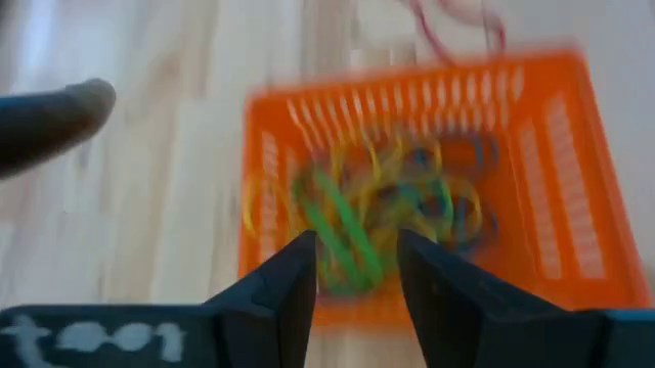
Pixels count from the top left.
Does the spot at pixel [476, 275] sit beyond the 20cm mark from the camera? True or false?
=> False
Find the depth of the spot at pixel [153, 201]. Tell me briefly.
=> Maybe 23.4cm.
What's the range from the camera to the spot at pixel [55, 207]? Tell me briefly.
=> Roughly 25.3cm.
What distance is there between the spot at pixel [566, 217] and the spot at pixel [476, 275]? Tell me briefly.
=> Just about 10.4cm.
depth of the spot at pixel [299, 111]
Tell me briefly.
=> 17.9cm or so.
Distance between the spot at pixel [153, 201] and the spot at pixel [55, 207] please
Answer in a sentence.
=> It comes to 8.8cm.
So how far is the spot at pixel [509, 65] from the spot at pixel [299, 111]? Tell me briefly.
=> Somewhere around 10.4cm.
